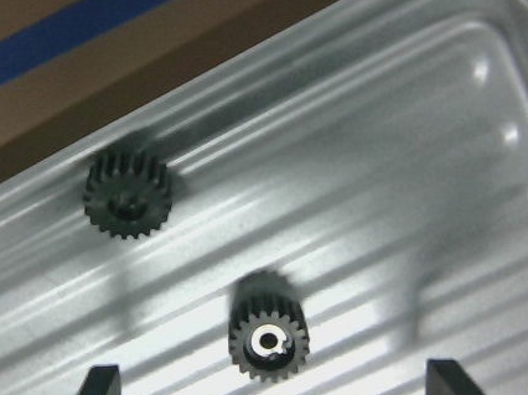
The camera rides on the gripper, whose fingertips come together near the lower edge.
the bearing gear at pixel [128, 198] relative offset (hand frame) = Left 1 inch, up 2 inches, back 0 inches.
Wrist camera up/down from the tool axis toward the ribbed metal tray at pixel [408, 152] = Up.
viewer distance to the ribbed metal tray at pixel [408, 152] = 6 inches.
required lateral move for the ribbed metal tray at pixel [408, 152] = Right.
